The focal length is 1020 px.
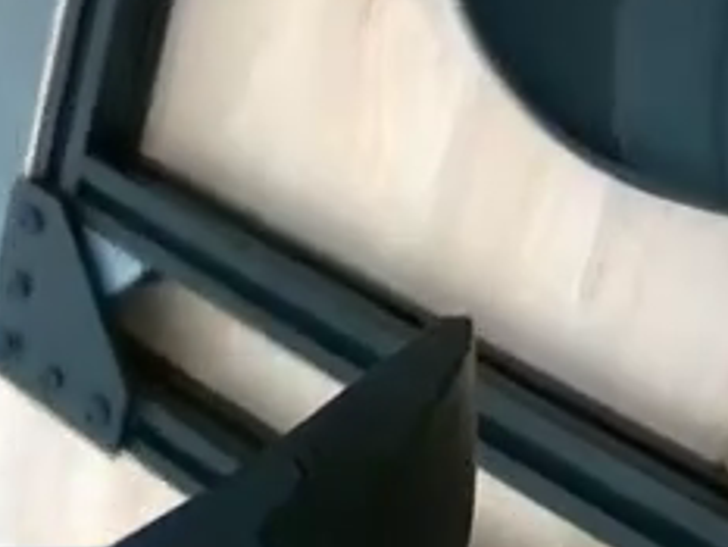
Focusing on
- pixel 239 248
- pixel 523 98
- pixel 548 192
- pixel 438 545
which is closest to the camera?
pixel 438 545

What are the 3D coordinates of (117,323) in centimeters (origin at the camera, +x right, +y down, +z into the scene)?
(-6.9, 1.3, 30.9)

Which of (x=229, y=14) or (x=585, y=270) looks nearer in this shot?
(x=585, y=270)

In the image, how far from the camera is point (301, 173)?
0.28 meters

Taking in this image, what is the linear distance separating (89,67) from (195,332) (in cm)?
8.0

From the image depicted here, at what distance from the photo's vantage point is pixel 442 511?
8.5 cm

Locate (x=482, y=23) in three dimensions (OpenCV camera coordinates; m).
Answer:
(0.025, -0.053, 0.211)

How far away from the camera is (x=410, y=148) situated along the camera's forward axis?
10.18 inches

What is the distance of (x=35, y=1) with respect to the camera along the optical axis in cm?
166.9

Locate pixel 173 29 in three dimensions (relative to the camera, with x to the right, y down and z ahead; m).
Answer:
(-0.054, -0.071, 0.301)

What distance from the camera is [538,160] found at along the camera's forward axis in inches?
9.37

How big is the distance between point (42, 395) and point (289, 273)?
9.3 centimetres

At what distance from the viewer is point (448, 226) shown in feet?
0.84

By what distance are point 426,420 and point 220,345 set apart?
0.723 ft

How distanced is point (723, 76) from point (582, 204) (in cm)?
7.8

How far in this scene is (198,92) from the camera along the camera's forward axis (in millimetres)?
298

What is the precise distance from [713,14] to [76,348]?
21.3 cm

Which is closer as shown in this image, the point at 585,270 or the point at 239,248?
the point at 585,270

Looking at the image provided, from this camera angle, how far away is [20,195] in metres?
0.31

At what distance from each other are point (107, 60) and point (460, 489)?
0.749 feet

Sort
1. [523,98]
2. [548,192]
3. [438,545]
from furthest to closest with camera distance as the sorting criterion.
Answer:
[548,192], [523,98], [438,545]

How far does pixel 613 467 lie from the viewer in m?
0.22

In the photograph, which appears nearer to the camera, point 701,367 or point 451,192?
point 701,367
